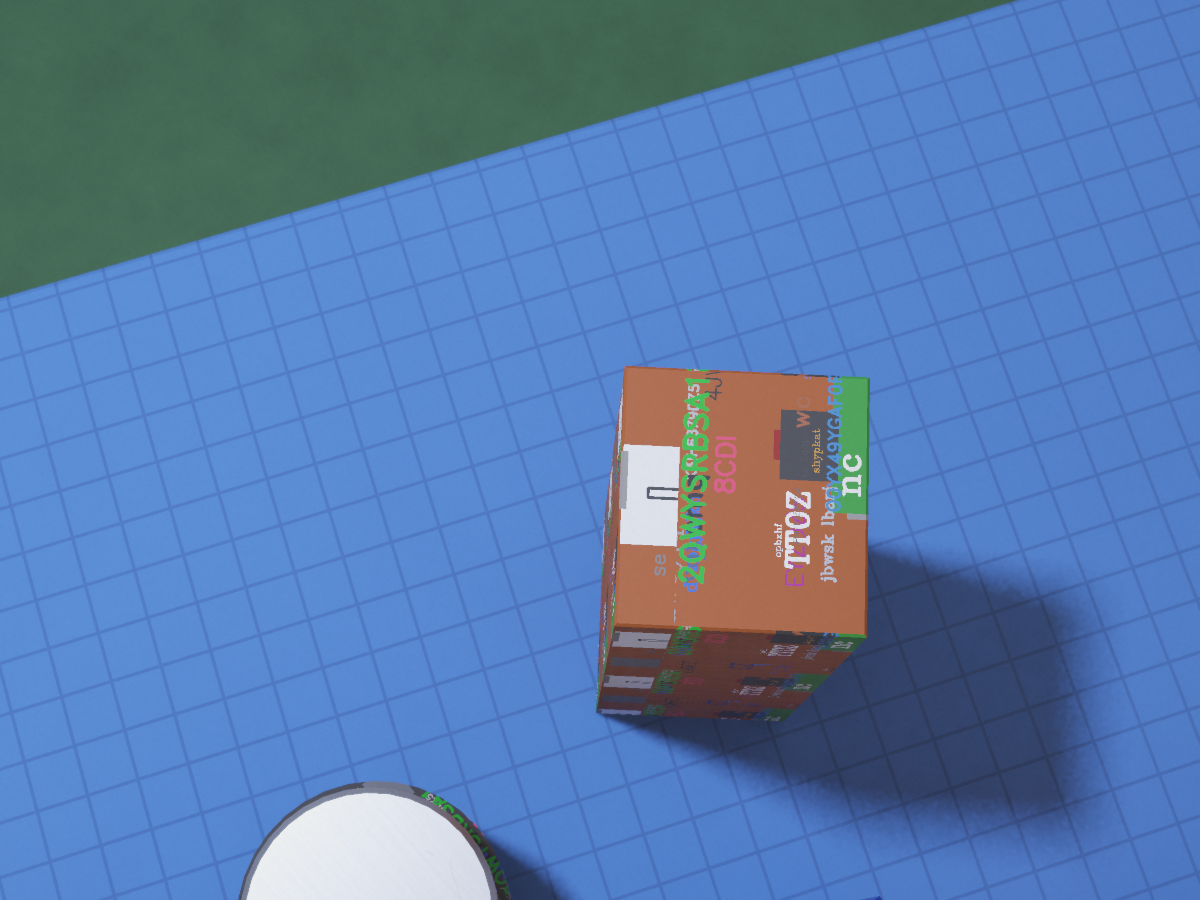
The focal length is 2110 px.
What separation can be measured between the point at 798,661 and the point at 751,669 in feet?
0.08

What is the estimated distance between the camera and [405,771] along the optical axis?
765mm

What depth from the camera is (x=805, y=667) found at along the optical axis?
63.3 centimetres

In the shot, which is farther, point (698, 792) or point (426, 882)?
point (698, 792)

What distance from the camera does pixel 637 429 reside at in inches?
23.01

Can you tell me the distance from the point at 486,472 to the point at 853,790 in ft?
0.59

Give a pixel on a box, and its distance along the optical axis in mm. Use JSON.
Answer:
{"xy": [732, 541], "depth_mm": 578}

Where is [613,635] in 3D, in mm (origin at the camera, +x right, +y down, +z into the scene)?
(4, 52, 588)

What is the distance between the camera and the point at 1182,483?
0.80 metres

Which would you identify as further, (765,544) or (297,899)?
(297,899)

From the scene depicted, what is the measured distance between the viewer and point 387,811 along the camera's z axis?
667 millimetres

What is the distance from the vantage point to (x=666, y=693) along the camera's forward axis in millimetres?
707

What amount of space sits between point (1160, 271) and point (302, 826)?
395mm

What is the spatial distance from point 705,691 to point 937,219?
0.757 feet

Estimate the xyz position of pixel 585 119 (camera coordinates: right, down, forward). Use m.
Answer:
(-0.012, -0.270, 1.723)

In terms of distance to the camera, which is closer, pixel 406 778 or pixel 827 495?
pixel 827 495

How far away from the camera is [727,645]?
597 millimetres

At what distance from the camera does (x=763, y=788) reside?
30.19 inches
